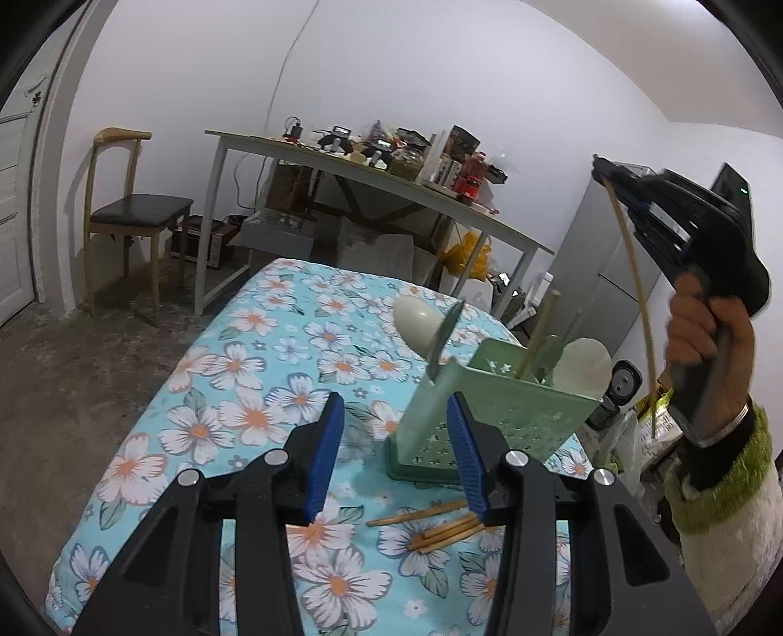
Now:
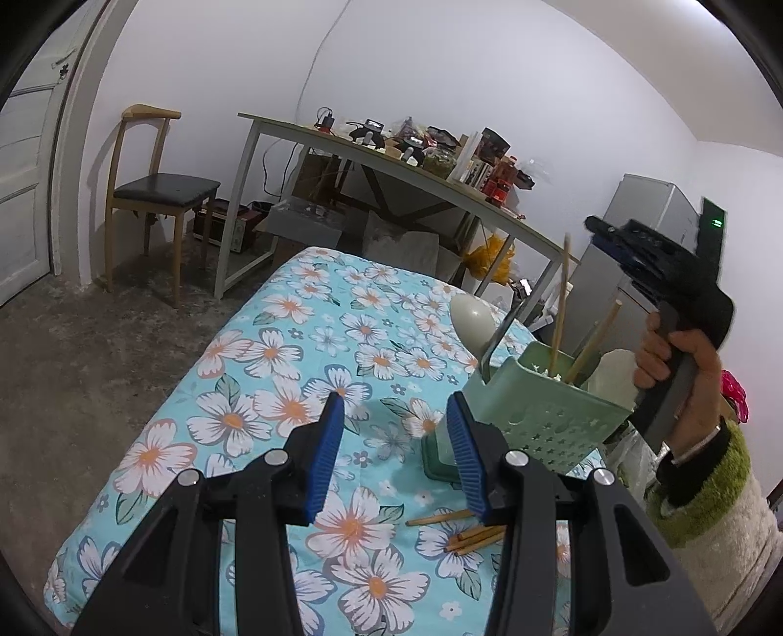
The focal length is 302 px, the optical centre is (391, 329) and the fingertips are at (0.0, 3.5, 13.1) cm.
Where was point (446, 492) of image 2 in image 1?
[408, 492]
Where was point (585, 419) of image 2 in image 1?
[547, 413]
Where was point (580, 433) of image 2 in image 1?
[544, 427]
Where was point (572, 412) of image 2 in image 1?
[529, 406]
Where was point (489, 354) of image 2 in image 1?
[434, 355]
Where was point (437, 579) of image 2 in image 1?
[399, 578]
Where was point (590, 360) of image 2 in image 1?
[550, 353]
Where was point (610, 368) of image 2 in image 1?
[571, 359]
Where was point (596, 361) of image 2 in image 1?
[558, 353]
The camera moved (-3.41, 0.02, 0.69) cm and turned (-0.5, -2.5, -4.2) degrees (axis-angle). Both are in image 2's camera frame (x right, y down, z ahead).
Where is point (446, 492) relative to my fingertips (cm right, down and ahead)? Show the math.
Same point in image 1: (408, 492)
Lens distortion: too large to triangulate
Depth ~ 24.4 cm
Right of the camera ~ 5.1 cm
Down from the camera ~ 14.9 cm
From the fingertips = (right, down, depth) - fingertips = (5.1, 14.9, 24.4) - (0.0, 3.5, 13.1) = (5.1, 11.4, 11.3) cm
Would closing now pinch that exact spot? no
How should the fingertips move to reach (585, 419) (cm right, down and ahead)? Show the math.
Same point in image 1: (547, 413)
Lens distortion: too large to triangulate
Depth ~ 22.5 cm
Right of the camera ~ 17.7 cm
Down from the camera ~ 8.2 cm
From the fingertips = (right, down, depth) - fingertips = (17.7, 8.2, 22.5) - (0.0, 3.5, 13.1) = (17.7, 4.7, 9.4) cm
Would closing now pinch that exact spot? no
